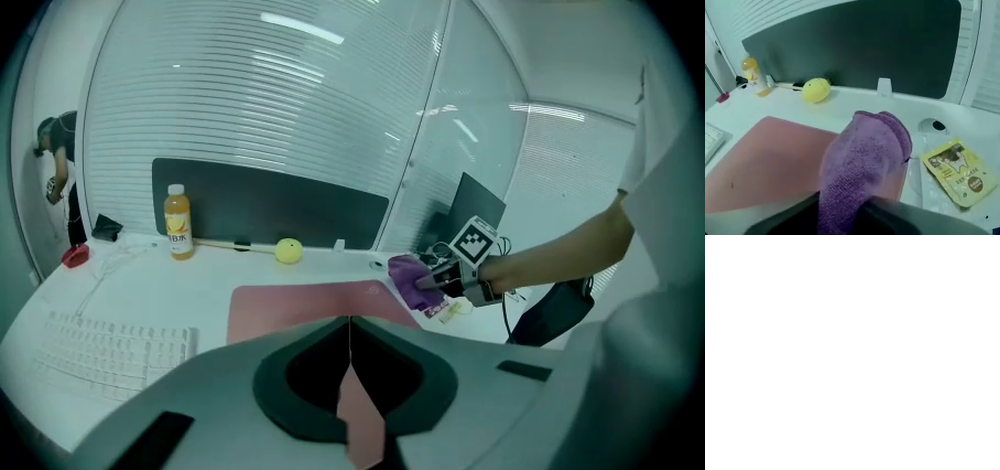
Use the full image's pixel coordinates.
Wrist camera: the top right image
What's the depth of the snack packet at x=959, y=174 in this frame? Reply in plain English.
Along the camera's viewing axis, the snack packet at x=959, y=174 is 156 millimeters out.
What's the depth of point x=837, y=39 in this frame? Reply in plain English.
Along the camera's viewing axis, point x=837, y=39 is 345 millimeters out.
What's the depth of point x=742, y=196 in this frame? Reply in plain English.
Along the camera's viewing axis, point x=742, y=196 is 202 millimeters out.
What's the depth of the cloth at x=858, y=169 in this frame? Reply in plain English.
Along the camera's viewing axis, the cloth at x=858, y=169 is 83 millimeters out.
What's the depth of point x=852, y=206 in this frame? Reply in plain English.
Along the camera's viewing axis, point x=852, y=206 is 74 millimeters out.
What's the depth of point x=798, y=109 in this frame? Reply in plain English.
Along the camera's viewing axis, point x=798, y=109 is 413 millimeters out.
